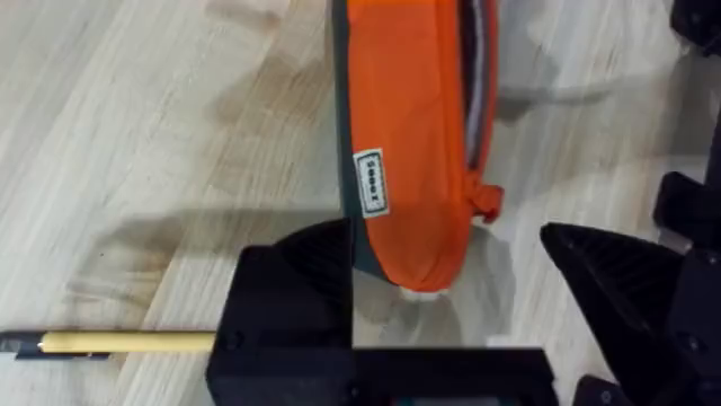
The tan pen at column 128, row 341 and the spot at pixel column 679, row 138: which one is nearer to the camera? Answer in JSON.

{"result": "tan pen at column 128, row 341"}

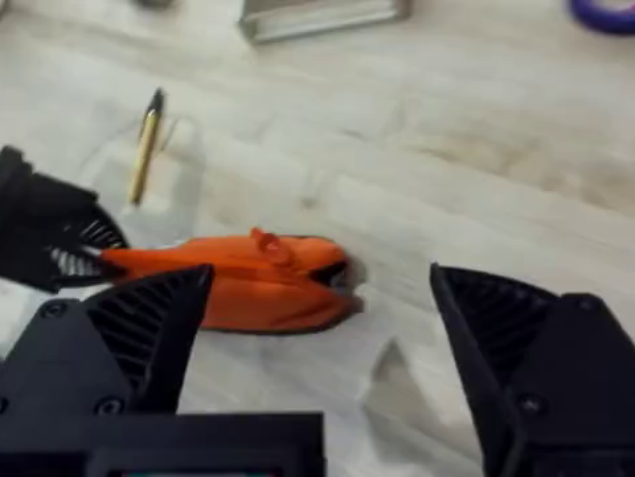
The spot at pixel column 41, row 383 and the spot at pixel column 468, row 195: which one is nearer to the camera? Answer in JSON.

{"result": "spot at pixel column 41, row 383"}

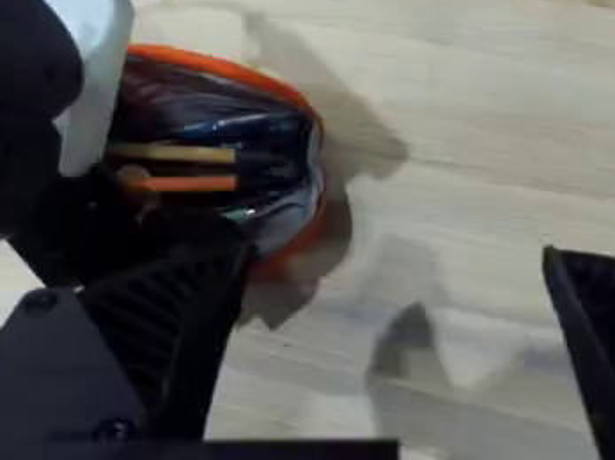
The spot at pixel column 280, row 232 and the spot at pixel column 80, row 131: which one is nearer to the camera? Answer in JSON.

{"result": "spot at pixel column 80, row 131"}

